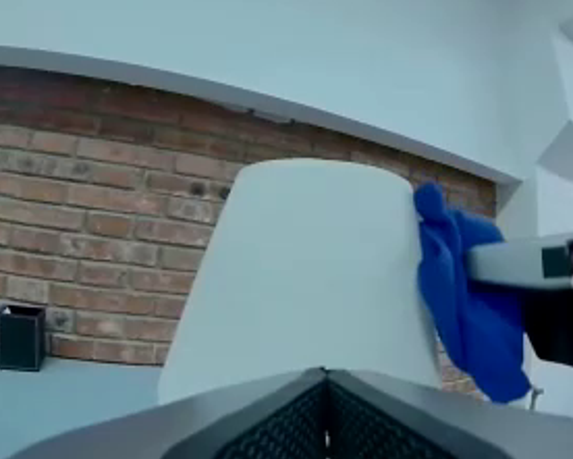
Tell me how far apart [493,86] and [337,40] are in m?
0.717

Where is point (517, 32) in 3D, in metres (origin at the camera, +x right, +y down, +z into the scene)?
(1.014, -0.883, 1.019)

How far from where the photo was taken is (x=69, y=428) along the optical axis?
0.414m

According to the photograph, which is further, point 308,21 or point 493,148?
point 493,148

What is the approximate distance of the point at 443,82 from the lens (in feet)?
3.011

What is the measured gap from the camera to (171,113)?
2.548 ft

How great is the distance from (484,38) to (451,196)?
0.724 metres

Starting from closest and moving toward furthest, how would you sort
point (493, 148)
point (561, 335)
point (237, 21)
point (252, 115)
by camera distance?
point (561, 335) < point (237, 21) < point (252, 115) < point (493, 148)

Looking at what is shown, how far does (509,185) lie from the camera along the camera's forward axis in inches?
42.74

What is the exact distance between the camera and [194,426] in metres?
0.072

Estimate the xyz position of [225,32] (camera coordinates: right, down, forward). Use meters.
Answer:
(-0.161, -0.483, 0.691)

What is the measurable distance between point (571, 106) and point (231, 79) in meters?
1.214

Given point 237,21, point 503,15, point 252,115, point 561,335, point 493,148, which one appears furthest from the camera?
point 503,15

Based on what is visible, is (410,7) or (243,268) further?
(410,7)

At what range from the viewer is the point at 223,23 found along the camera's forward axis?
691 mm

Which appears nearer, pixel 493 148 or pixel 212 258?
pixel 212 258

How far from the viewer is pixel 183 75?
0.661m

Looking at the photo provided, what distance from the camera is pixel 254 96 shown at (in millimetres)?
731

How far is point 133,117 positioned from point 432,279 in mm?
806

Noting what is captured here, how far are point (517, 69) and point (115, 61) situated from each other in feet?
4.805

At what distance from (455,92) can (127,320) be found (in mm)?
1214

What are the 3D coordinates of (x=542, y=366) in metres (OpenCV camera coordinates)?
(0.956, 0.543, 0.915)

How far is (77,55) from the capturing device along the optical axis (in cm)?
58.4
